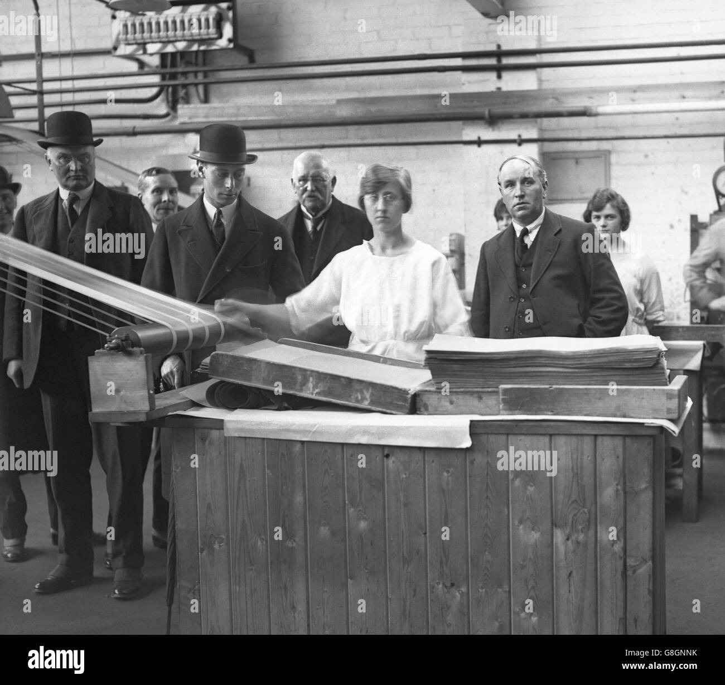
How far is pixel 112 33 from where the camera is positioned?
720 cm

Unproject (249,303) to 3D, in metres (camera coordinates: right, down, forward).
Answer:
(-0.31, -0.11, 2.53)

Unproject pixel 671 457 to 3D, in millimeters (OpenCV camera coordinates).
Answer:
(1458, 541, 4391)

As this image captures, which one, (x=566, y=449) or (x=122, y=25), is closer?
(x=566, y=449)

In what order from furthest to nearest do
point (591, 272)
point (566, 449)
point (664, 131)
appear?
point (664, 131) > point (591, 272) > point (566, 449)

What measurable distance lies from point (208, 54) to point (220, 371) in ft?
19.1

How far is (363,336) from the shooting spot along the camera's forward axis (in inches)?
101

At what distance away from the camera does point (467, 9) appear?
6.60 meters

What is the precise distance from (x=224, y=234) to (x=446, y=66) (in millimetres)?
3709

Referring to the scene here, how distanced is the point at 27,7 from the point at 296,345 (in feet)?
20.2

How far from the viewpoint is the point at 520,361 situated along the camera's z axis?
6.03ft

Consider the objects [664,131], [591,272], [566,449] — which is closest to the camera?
[566,449]

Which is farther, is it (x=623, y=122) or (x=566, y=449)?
(x=623, y=122)

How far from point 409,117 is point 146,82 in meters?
2.28

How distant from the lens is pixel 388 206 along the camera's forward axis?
2.53m

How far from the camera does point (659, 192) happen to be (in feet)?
21.0

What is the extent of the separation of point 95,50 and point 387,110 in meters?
2.64

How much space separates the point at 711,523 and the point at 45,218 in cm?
299

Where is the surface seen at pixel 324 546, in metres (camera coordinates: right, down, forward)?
(-0.08, 0.43, 1.94)

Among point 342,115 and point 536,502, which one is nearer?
point 536,502

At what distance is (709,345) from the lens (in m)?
5.20

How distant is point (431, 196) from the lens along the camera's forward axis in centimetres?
680

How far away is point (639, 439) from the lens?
1791 mm
